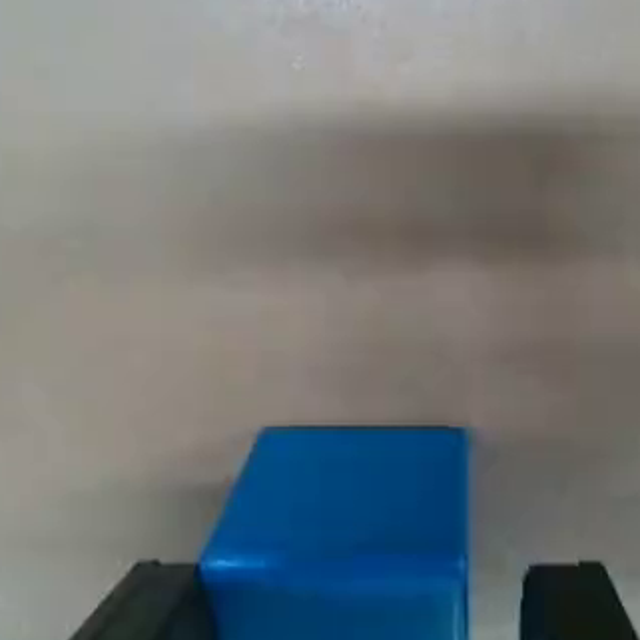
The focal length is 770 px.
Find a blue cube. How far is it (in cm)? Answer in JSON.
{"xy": [333, 565], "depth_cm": 13.9}
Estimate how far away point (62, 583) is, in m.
0.207
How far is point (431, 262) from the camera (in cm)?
16.5
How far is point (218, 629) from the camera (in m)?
0.144
